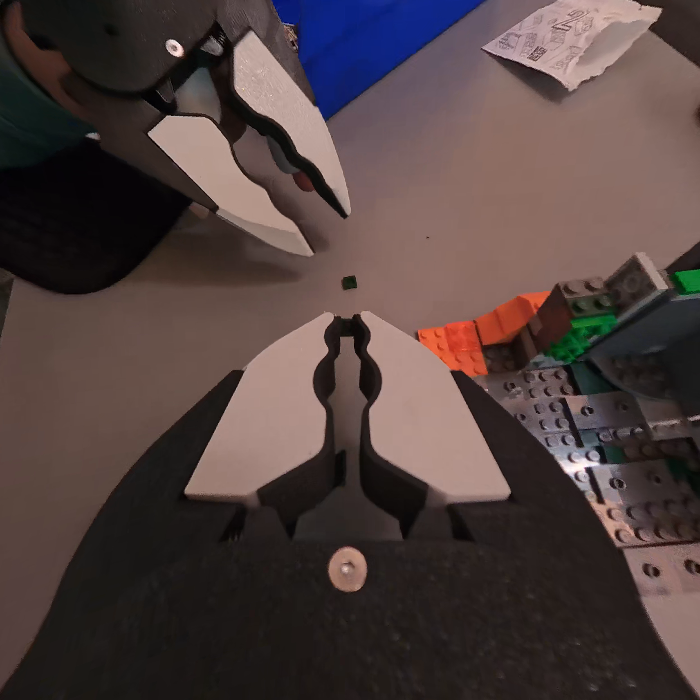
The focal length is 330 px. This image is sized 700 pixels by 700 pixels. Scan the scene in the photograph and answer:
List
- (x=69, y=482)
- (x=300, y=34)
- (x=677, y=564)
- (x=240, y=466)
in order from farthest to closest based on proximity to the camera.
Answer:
(x=300, y=34)
(x=69, y=482)
(x=677, y=564)
(x=240, y=466)

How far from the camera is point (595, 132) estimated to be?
0.24m

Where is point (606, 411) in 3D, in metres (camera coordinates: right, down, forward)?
(0.123, 0.029, 0.161)

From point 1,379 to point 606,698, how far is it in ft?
0.99

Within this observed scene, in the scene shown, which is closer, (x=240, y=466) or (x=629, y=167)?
(x=240, y=466)

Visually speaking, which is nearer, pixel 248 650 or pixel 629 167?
pixel 248 650

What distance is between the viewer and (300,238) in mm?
182

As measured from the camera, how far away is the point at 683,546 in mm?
139

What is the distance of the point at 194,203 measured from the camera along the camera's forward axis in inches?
9.89

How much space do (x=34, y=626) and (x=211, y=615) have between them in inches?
7.43

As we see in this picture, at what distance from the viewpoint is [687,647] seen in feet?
0.43

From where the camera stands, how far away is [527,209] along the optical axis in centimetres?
22.1

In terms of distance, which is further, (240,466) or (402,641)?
(240,466)

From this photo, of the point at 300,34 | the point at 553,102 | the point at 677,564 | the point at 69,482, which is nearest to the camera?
the point at 677,564

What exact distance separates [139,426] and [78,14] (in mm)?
185

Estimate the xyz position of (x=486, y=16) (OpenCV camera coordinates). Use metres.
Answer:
(0.135, -0.331, 0.316)

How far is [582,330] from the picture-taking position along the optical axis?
12.5 cm

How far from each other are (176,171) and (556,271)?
21.6cm

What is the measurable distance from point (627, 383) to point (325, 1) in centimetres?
28.8

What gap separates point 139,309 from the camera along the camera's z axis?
0.22 metres

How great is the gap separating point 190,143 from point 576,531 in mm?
194

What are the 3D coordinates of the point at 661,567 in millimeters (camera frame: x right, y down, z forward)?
(125, 87, 137)

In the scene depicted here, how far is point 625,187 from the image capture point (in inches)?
8.67
